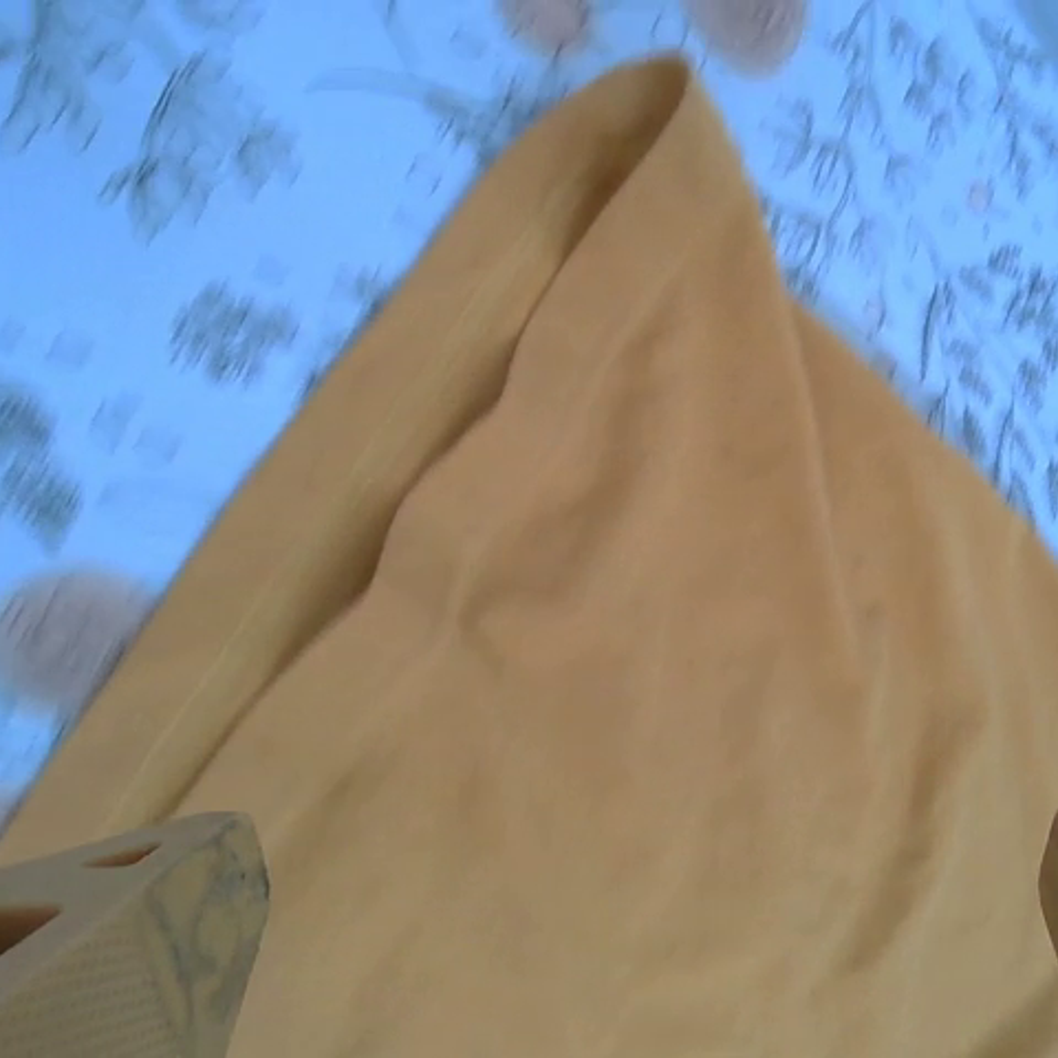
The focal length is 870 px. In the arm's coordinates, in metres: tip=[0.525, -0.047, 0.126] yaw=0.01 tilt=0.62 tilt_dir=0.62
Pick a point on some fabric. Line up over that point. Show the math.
Fabric: at (646, 699)
Going straight down, the gripper lands at: (393, 649)
Offset right in the picture ≈ 0.064 m
Offset up in the picture ≈ -0.022 m
Picture right, in the arm's axes = (cos(yaw), sin(yaw)) = (cos(0.01), sin(0.01)) = (1.000, 0.010)
Picture up, in the arm's axes = (-sin(yaw), cos(yaw)) = (-0.010, 1.000)
Move = offset right * picture right + offset up * picture up = 0.064 * (1.000, 0.010) + (-0.022) * (-0.010, 1.000) = (0.064, -0.021) m
Goal = tip + move = (0.525, -0.047) + (0.064, -0.021) = (0.589, -0.068) m
Distance to move = sqrt(0.064^2 + (-0.021)^2) = 0.067 m
Lined up before the move (within 0.02 m)? 0.067 >= 0.02, so no
